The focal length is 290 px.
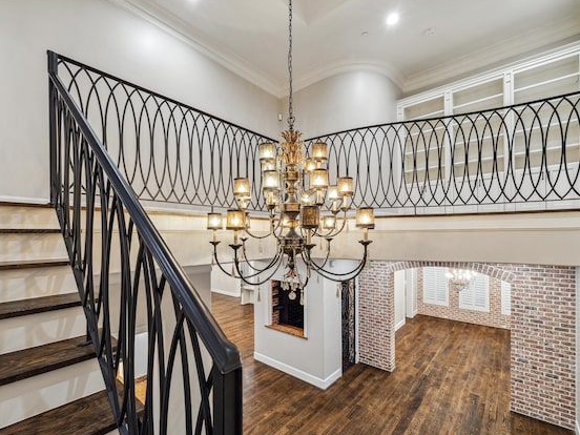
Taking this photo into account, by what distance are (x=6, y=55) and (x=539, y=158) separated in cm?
646

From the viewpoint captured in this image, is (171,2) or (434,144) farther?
(434,144)

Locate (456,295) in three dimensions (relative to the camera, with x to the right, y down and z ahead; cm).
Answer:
(495, 233, 870)

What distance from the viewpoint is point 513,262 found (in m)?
2.66

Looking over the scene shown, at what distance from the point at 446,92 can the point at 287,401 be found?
18.8ft

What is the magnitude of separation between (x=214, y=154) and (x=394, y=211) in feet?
10.8

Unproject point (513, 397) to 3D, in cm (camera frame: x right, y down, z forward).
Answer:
(347, 281, 456)

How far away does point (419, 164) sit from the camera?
5.23 meters

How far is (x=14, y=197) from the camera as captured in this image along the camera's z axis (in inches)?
106

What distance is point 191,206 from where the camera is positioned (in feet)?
13.7

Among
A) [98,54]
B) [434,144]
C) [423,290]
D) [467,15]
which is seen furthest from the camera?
[423,290]

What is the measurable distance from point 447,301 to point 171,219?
887cm

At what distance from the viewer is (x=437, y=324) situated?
8.47 m

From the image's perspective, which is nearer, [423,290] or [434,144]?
[434,144]

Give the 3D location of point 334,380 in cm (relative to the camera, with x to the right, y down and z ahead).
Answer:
(83, 305, 540)

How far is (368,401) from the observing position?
189 inches

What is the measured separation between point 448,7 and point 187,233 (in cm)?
435

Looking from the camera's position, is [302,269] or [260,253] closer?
[260,253]

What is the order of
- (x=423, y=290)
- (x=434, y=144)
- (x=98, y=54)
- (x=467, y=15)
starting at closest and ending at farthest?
(x=98, y=54)
(x=467, y=15)
(x=434, y=144)
(x=423, y=290)

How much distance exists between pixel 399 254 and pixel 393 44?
343 cm

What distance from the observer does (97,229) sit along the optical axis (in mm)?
2177

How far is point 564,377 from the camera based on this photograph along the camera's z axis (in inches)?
167

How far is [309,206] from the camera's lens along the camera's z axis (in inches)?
78.9
